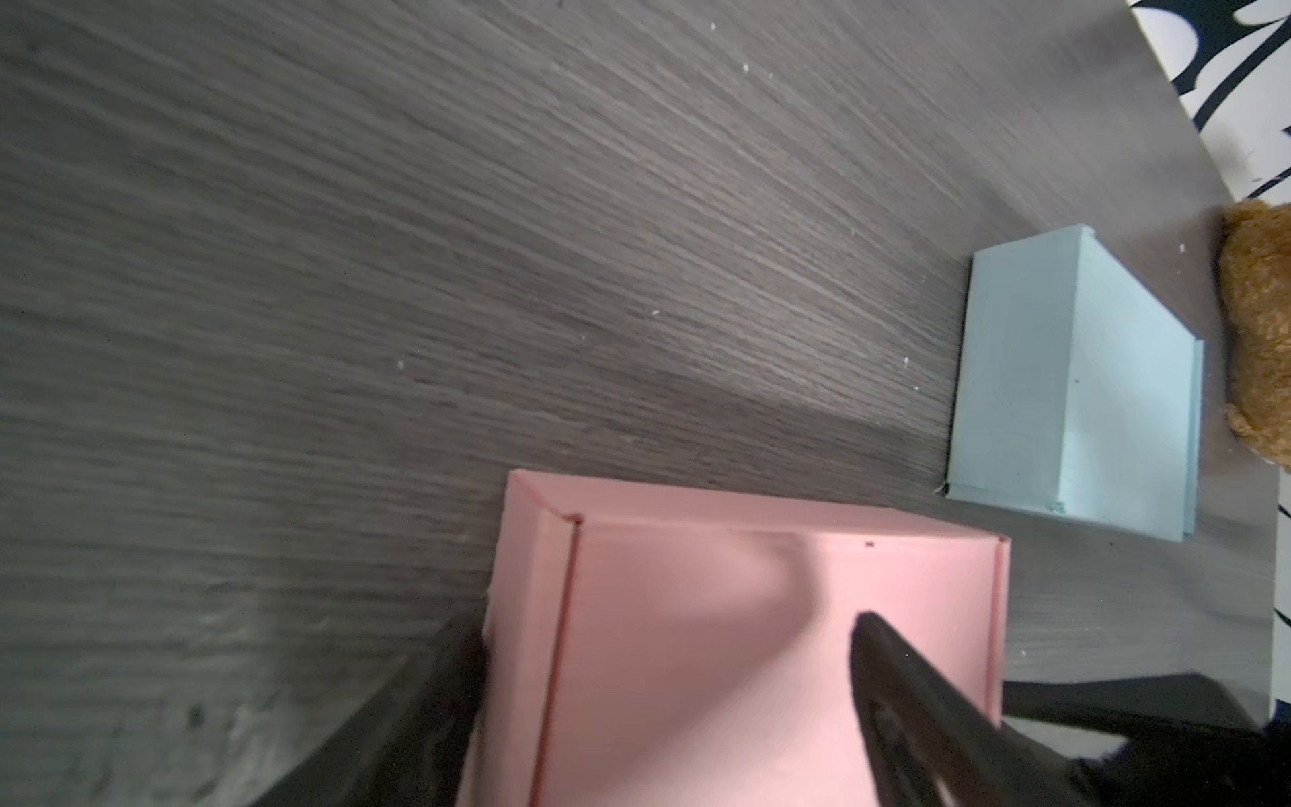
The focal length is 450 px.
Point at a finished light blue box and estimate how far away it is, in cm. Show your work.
Pixel: (1078, 405)
Edges: (1068, 518), (1100, 244)
Apparent size = √((1100 - 1068)² + (518 - 244)²) = 276 px
Physical size ≈ 10.0 cm
Depth = focal length · physical size / apparent size = 450 · 10.0 / 276 = 16.3 cm
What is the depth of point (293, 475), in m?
0.09
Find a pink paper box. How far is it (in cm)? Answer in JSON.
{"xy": [674, 603], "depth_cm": 8.2}
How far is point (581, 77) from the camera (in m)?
0.12
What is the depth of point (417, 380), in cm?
10.2
